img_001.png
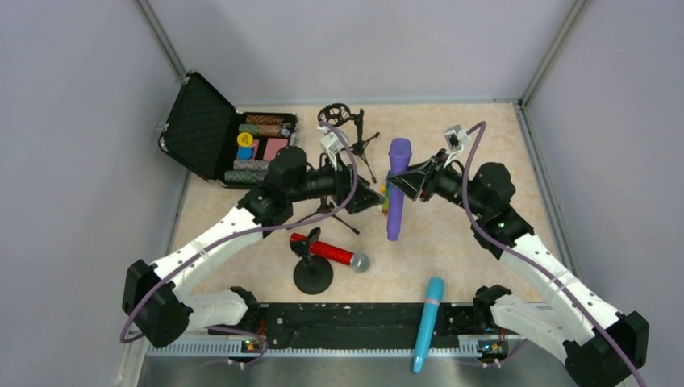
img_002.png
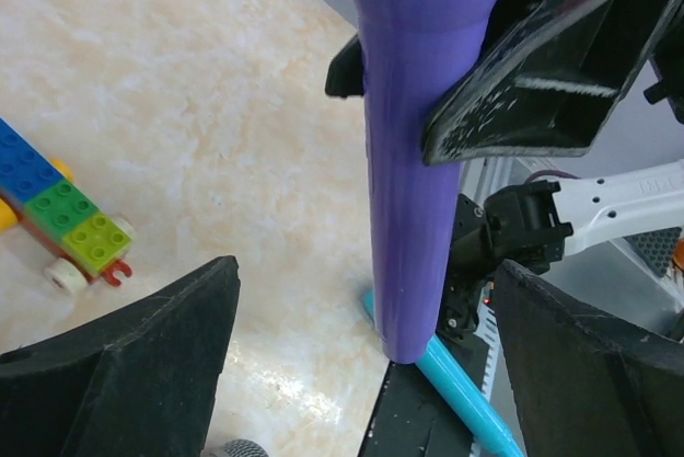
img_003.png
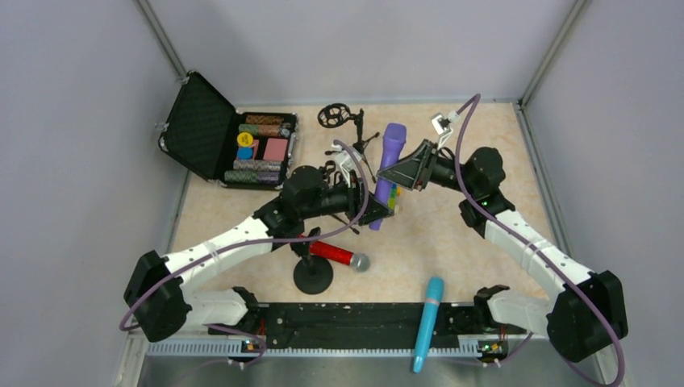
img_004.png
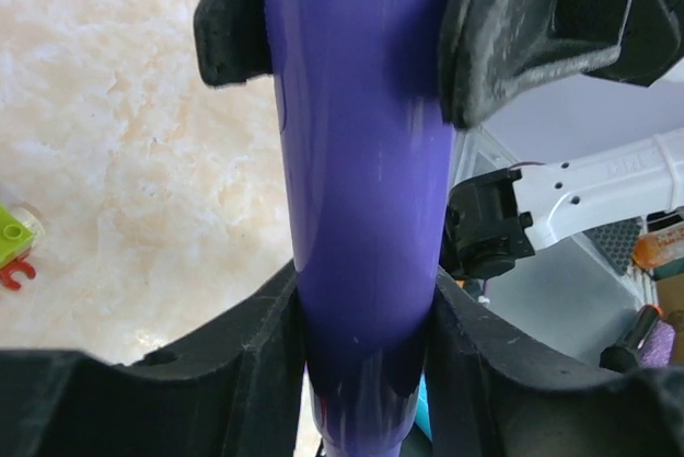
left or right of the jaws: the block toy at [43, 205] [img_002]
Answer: left
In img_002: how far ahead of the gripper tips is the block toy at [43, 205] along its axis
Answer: about 4.9 inches
